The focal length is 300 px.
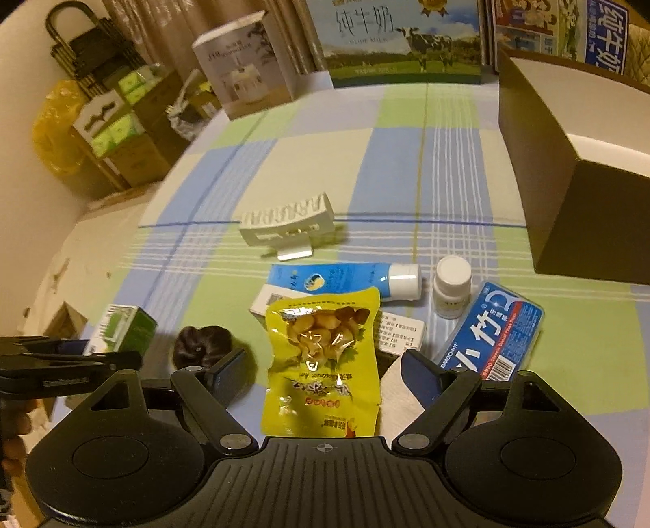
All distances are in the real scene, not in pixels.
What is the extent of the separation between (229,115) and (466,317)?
1.804ft

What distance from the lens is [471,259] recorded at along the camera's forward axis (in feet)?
0.783

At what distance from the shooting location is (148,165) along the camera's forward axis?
1.008 metres

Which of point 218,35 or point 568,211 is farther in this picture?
point 218,35

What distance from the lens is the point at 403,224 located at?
278 millimetres

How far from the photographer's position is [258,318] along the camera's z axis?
0.228 metres

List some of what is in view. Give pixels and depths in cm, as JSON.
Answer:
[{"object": "white pill bottle", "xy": [452, 286], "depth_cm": 18.5}, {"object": "white carton", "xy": [400, 331], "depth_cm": 18.3}, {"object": "yellow snack pouch", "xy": [325, 358], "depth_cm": 18.0}, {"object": "dark scrunchie", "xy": [203, 343], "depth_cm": 21.9}, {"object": "blue floss box", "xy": [494, 331], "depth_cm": 17.1}, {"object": "white clip stand", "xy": [289, 223], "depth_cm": 26.3}]

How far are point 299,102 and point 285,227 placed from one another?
0.351 m

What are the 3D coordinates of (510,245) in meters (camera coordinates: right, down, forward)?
(0.166, -0.032, 0.234)

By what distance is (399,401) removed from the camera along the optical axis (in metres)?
0.152

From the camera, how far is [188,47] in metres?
1.166

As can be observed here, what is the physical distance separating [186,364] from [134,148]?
43.66 inches

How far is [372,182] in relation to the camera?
12.60 inches

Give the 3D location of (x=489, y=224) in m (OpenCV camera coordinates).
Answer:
(0.155, -0.054, 0.252)

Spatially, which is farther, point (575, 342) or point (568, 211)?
point (575, 342)

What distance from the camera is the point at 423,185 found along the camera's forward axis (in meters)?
0.299

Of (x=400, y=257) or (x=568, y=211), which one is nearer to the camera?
(x=568, y=211)

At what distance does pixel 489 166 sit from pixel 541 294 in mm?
165
